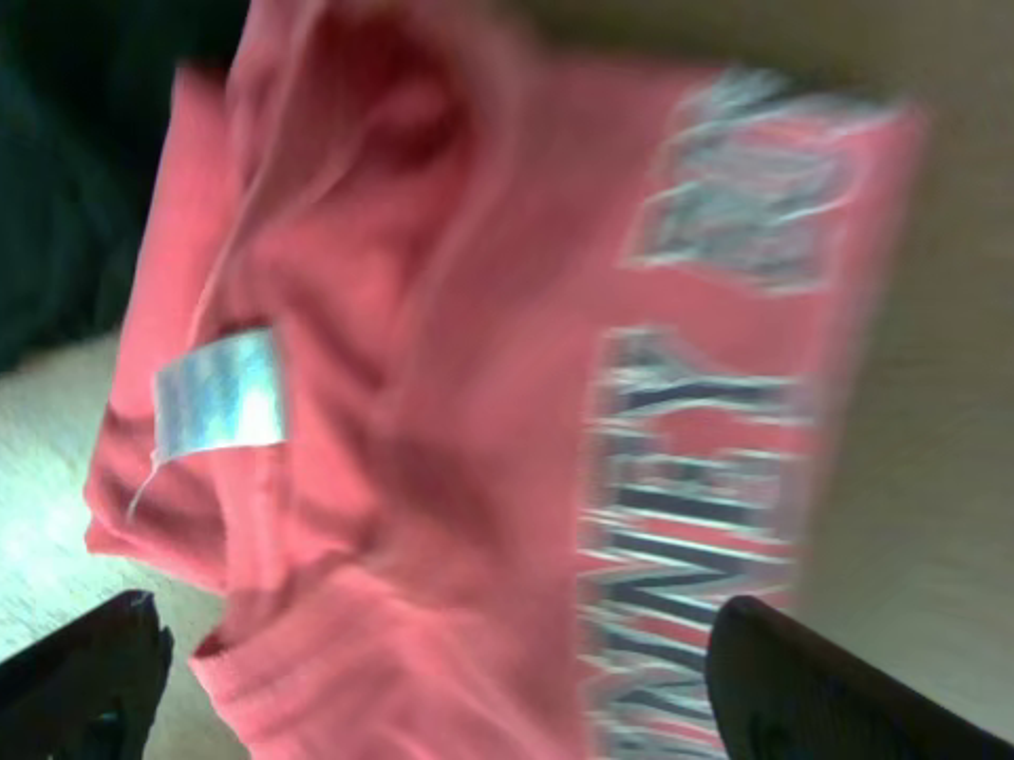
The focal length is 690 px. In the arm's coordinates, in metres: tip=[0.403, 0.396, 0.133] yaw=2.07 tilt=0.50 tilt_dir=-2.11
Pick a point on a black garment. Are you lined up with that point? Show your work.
Black garment: pixel (45, 123)
Spot straight below the gripper: (524, 513)
Gap right in the image ≈ -0.154 m
Gap up in the image ≈ 0.116 m
Image right, in the arm's axes = (cos(yaw), sin(yaw)) = (cos(2.07), sin(2.07)) = (-0.479, 0.878)
Image up, in the arm's axes = (-sin(yaw), cos(yaw)) = (-0.878, -0.479)
Move = gap right × image right + gap up × image up = -0.154 × (-0.479, 0.878) + 0.116 × (-0.878, -0.479) = (-0.028, -0.191) m
Goal = tip + move = (0.403, 0.396) + (-0.028, -0.191) = (0.375, 0.205) m
Distance to move = √((-0.028)² + (-0.191)²) = 0.193 m
Lined up (within 0.02 m)? 0.193 ≥ 0.02, so no
